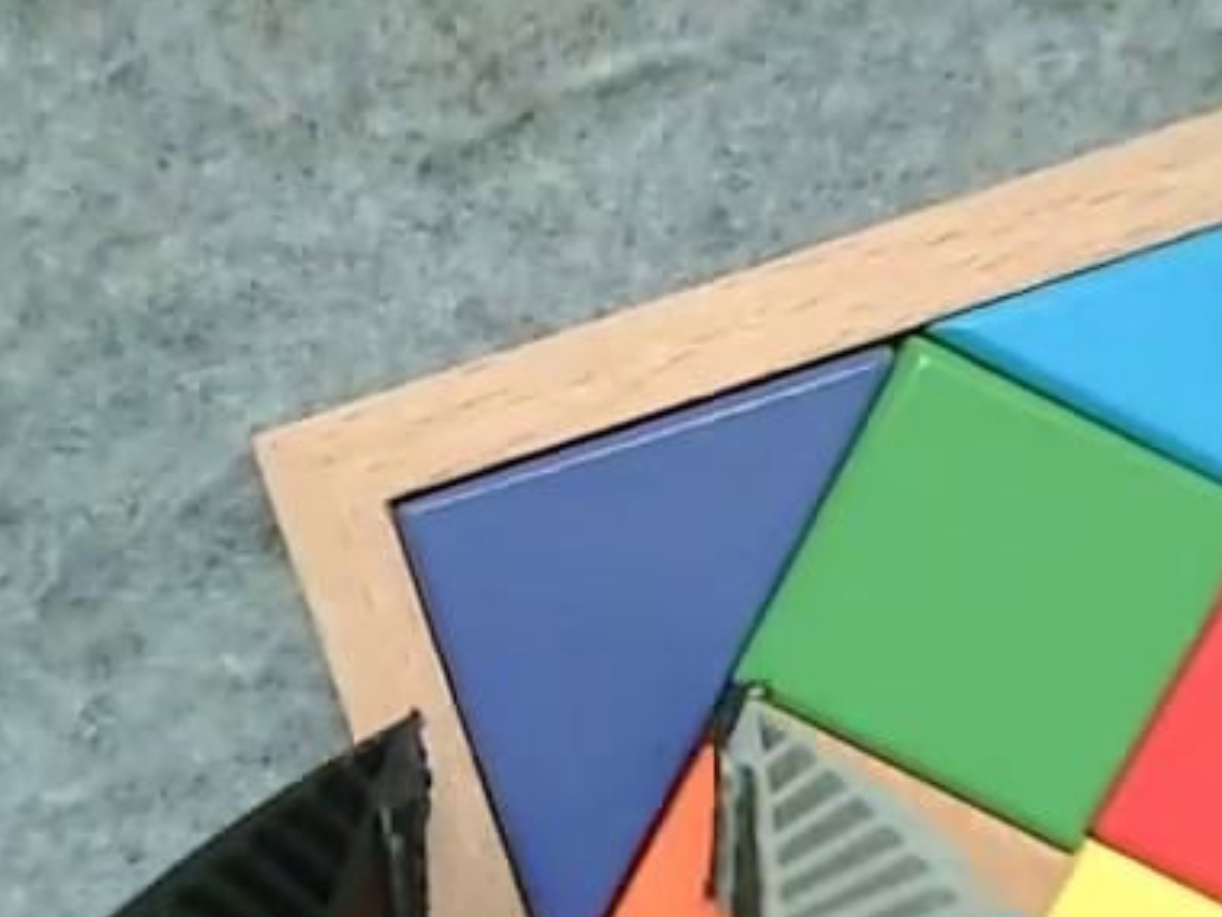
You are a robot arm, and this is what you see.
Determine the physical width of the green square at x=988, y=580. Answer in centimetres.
3.4
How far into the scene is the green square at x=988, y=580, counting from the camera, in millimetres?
130
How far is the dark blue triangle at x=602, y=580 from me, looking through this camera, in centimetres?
13.2
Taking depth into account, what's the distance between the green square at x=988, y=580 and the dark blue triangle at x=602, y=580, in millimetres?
34
